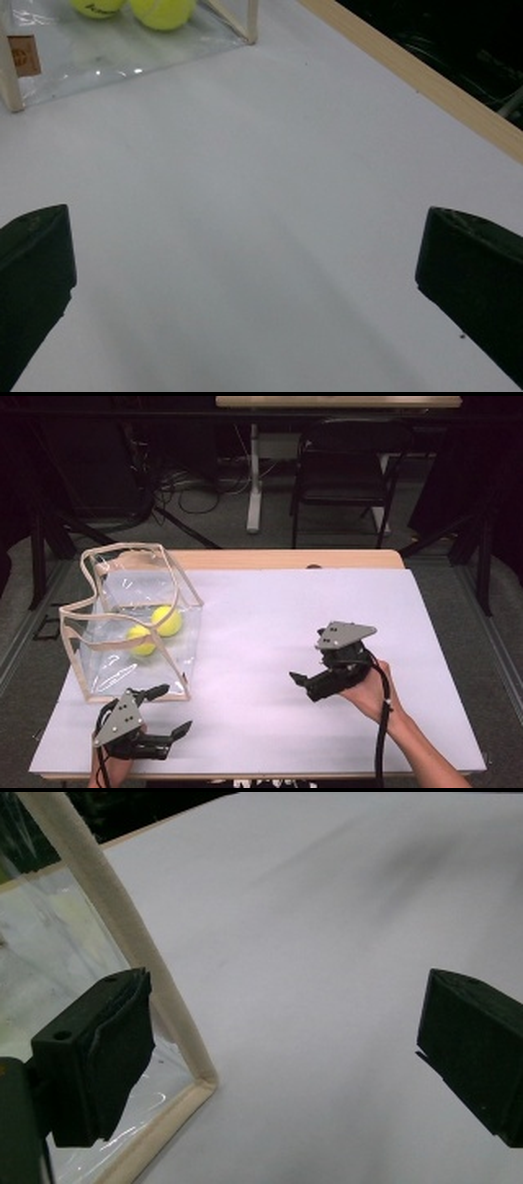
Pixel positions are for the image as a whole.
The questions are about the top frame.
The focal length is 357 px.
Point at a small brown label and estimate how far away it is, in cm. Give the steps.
Position in the image: (20, 54)
Edges: (20, 36), (28, 76)
Span in the image = sqrt((28 - 20)^2 + (76 - 36)^2) = 41 px
Real span ≈ 2.9 cm
Distance = focal length * real span / span in the image = 357 * 2.9 / 41 = 25.3 cm
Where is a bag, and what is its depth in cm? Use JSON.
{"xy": [113, 50], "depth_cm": 34.1}
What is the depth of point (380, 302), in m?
0.23
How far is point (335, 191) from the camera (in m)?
0.28
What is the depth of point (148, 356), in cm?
19.1
